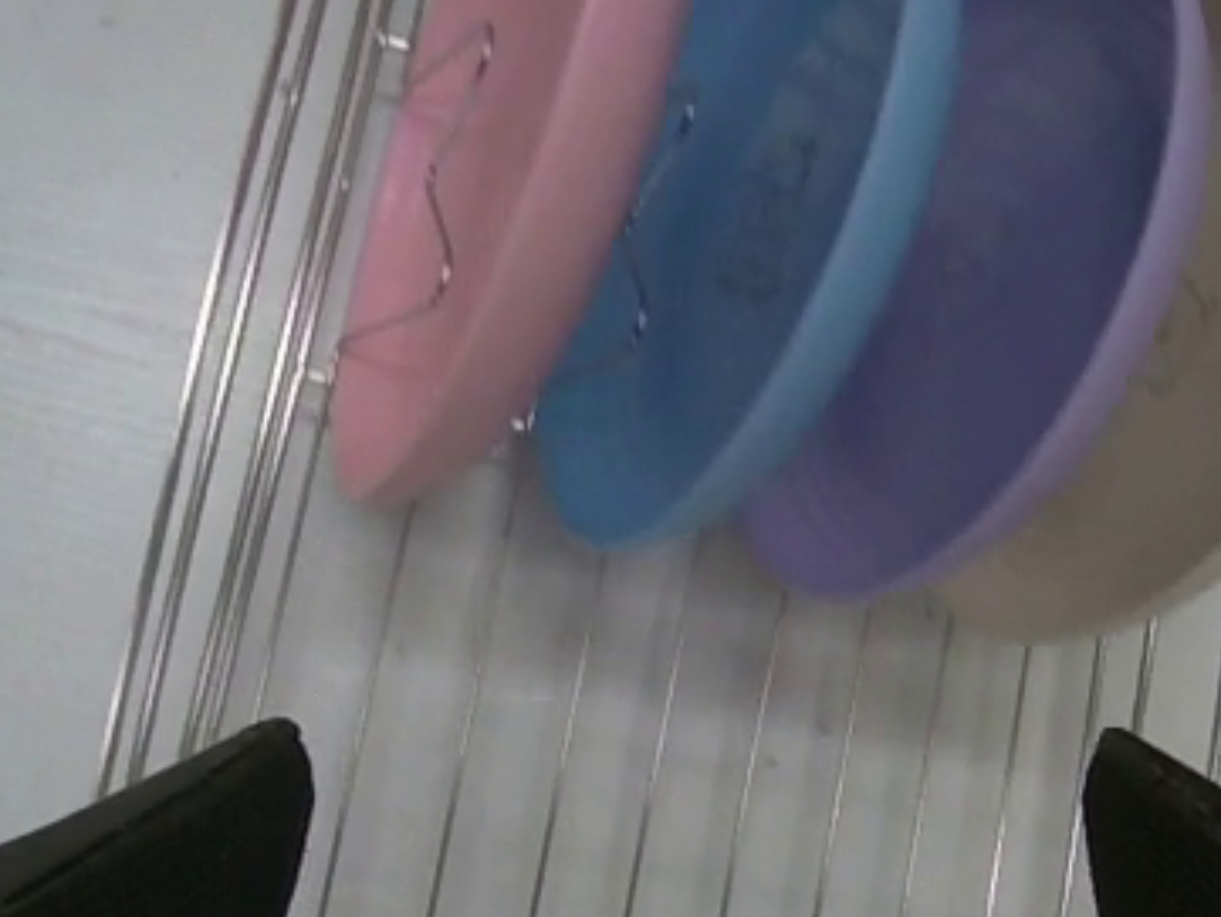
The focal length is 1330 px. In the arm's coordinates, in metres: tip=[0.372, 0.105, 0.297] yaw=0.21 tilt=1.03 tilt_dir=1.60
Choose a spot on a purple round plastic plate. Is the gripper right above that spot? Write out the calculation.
Purple round plastic plate: pixel (1029, 302)
Going straight down, the gripper lands at: (476, 761)
Error right in the image ~ 0.117 m
Error up in the image ~ 0.112 m
Image right, in the arm's axes = (cos(yaw), sin(yaw)) = (cos(0.21), sin(0.21)) = (0.978, 0.208)
Image up, in the arm's axes = (-sin(yaw), cos(yaw)) = (-0.208, 0.978)
Move = error right * image right + error up * image up = 0.117 * (0.978, 0.208) + 0.112 * (-0.208, 0.978) = (0.091, 0.134) m
Goal = tip + move = (0.372, 0.105) + (0.091, 0.134) = (0.463, 0.239) m
Distance to move = sqrt(0.091**2 + 0.134**2) = 0.162 m
Lined up (within 0.02 m)? 0.162 >= 0.02, so no
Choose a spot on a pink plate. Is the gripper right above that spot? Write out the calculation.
Pink plate: pixel (458, 340)
Going straight down, the gripper lands at: (476, 761)
Error right in the image ~ -0.022 m
Error up in the image ~ 0.081 m
Image right, in the arm's axes = (cos(yaw), sin(yaw)) = (cos(0.21), sin(0.21)) = (0.978, 0.208)
Image up, in the arm's axes = (-sin(yaw), cos(yaw)) = (-0.208, 0.978)
Move = error right * image right + error up * image up = -0.022 * (0.978, 0.208) + 0.081 * (-0.208, 0.978) = (-0.038, 0.075) m
Goal = tip + move = (0.372, 0.105) + (-0.038, 0.075) = (0.334, 0.180) m
Distance to move = sqrt((-0.038)**2 + 0.075**2) = 0.084 m
Lined up (within 0.02 m)? 0.084 >= 0.02, so no
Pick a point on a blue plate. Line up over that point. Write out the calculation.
Blue plate: pixel (789, 170)
Going straight down, the gripper lands at: (476, 761)
Error right in the image ~ 0.064 m
Error up in the image ~ 0.150 m
Image right, in the arm's axes = (cos(yaw), sin(yaw)) = (cos(0.21), sin(0.21)) = (0.978, 0.208)
Image up, in the arm's axes = (-sin(yaw), cos(yaw)) = (-0.208, 0.978)
Move = error right * image right + error up * image up = 0.064 * (0.978, 0.208) + 0.150 * (-0.208, 0.978) = (0.031, 0.160) m
Goal = tip + move = (0.372, 0.105) + (0.031, 0.160) = (0.403, 0.265) m
Distance to move = sqrt(0.031**2 + 0.160**2) = 0.163 m
Lined up before the move (within 0.02 m)? 0.163 >= 0.02, so no
